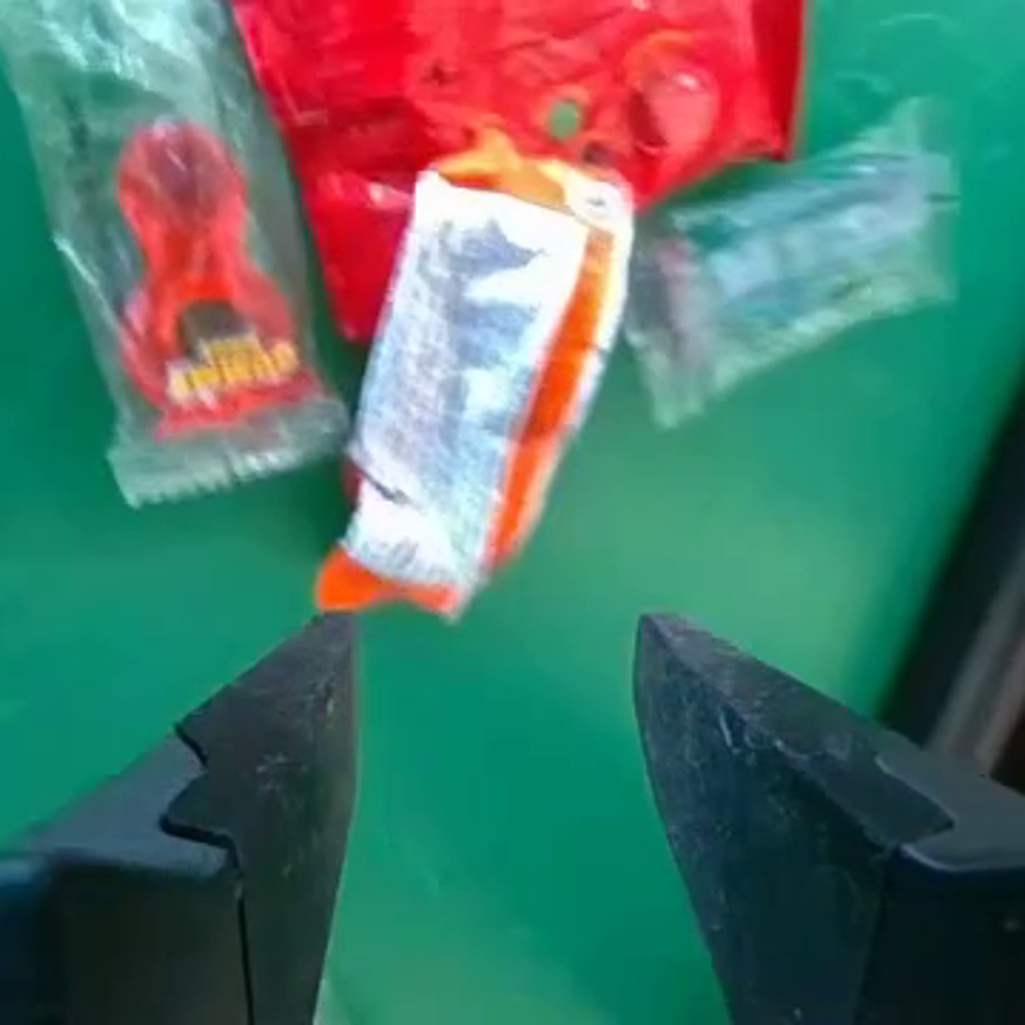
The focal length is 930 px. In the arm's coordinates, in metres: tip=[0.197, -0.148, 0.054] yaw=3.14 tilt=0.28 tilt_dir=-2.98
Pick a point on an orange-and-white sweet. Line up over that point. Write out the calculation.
Orange-and-white sweet: pixel (482, 374)
Where the gripper would land: (412, 525)
Error right in the image ≈ 0.012 m
Error up in the image ≈ 0.025 m
Image right, in the arm's axes = (cos(yaw), sin(yaw)) = (cos(3.14), sin(3.14)) = (-1.000, 0.002)
Image up, in the arm's axes = (-sin(yaw), cos(yaw)) = (-0.002, -1.000)
Move = error right × image right + error up × image up = 0.012 × (-1.000, 0.002) + 0.025 × (-0.002, -1.000) = (-0.012, -0.025) m
Target = tip + move = (0.197, -0.148) + (-0.012, -0.025) = (0.185, -0.173) m
Length of the move = √((-0.012)² + (-0.025)²) = 0.028 m
Lined up before the move (within 0.02 m)? 0.028 ≥ 0.02, so no
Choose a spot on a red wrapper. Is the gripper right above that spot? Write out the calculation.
Red wrapper: pixel (496, 89)
Where the gripper would land: (412, 525)
Error right in the image ≈ 0.015 m
Error up in the image ≈ 0.068 m
Image right, in the arm's axes = (cos(yaw), sin(yaw)) = (cos(3.14), sin(3.14)) = (-1.000, 0.002)
Image up, in the arm's axes = (-sin(yaw), cos(yaw)) = (-0.002, -1.000)
Move = error right × image right + error up × image up = 0.015 × (-1.000, 0.002) + 0.068 × (-0.002, -1.000) = (-0.015, -0.068) m
Target = tip + move = (0.197, -0.148) + (-0.015, -0.068) = (0.182, -0.216) m
Length of the move = √((-0.015)² + (-0.068)²) = 0.070 m
Lined up (within 0.02 m)? 0.070 ≥ 0.02, so no
